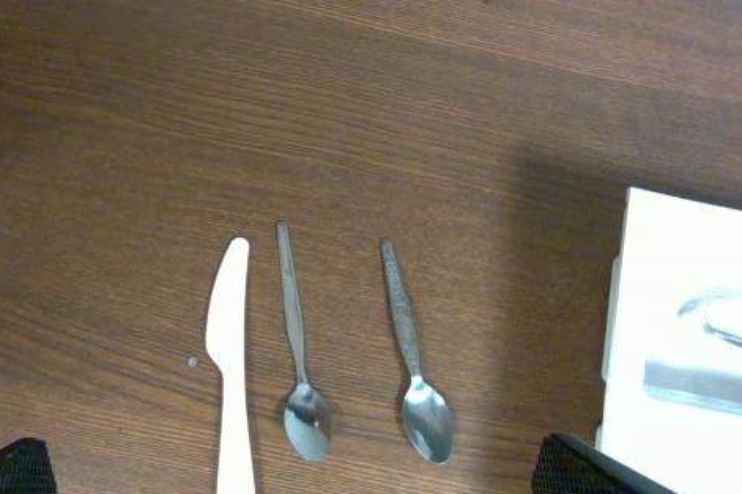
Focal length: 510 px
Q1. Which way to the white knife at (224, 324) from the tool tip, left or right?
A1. left

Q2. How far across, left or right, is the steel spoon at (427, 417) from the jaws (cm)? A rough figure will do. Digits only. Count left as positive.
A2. -8

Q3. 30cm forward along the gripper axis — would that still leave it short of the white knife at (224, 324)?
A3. Nope

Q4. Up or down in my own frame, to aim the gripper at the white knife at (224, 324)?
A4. down

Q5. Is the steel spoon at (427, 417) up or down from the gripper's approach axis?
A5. down

